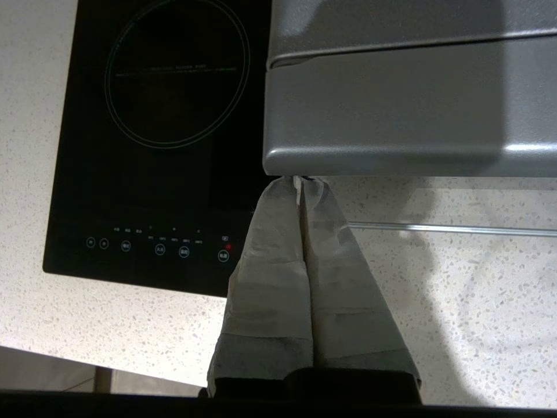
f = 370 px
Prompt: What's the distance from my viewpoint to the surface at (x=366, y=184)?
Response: 0.361 metres

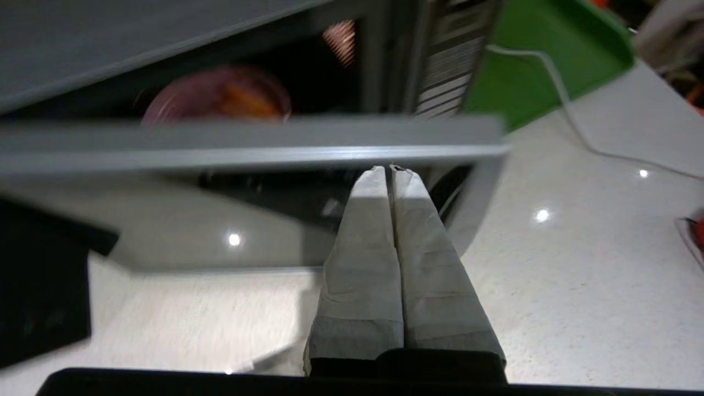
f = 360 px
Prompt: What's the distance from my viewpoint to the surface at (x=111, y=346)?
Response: 0.432 metres

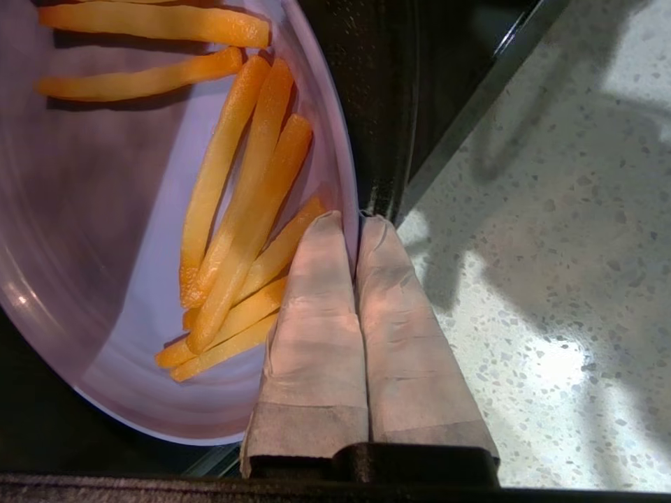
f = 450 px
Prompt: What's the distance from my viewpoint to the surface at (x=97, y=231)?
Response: 0.203 metres

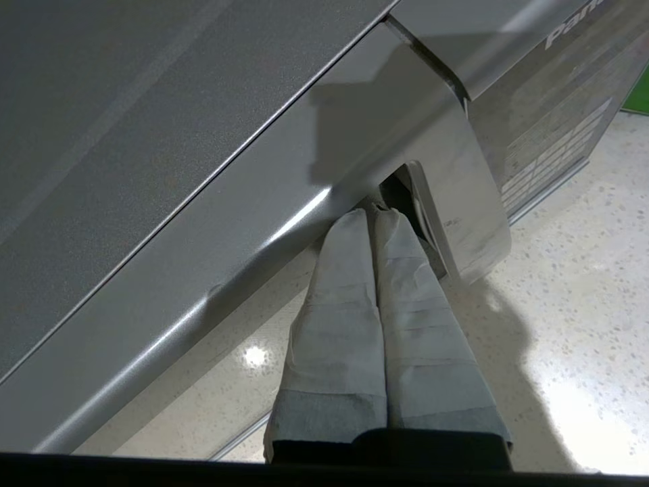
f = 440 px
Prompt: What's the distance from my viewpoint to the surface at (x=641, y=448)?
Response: 0.305 metres

